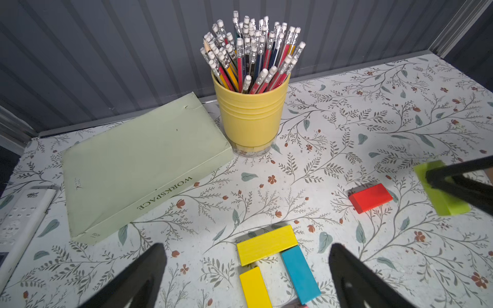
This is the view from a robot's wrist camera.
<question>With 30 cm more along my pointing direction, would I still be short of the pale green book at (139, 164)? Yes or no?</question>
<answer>No.</answer>
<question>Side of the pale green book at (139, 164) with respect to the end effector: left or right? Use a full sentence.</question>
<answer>With the gripper as reference, the pale green book at (139, 164) sits to the left.</answer>
